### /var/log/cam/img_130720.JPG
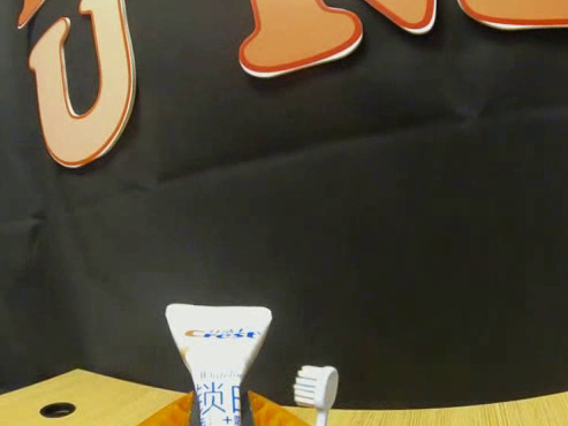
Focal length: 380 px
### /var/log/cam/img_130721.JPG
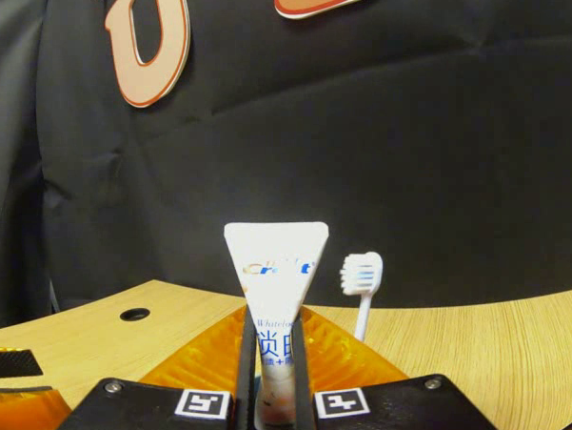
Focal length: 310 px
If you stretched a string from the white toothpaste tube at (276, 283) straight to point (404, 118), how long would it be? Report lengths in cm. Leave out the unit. 19.4
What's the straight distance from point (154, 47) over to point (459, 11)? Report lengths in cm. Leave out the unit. 41.9
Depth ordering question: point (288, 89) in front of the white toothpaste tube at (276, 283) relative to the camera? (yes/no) no
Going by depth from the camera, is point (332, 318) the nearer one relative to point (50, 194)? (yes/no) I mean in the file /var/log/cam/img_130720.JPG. yes
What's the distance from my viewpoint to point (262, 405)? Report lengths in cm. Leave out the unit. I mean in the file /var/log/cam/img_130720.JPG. 12.1
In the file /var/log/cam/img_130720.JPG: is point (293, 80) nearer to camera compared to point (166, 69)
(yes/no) yes
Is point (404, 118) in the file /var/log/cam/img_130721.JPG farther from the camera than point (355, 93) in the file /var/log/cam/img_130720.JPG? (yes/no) no
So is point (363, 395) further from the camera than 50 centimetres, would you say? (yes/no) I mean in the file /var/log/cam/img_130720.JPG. no
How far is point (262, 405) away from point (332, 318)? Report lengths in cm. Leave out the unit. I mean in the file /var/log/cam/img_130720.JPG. 20.0
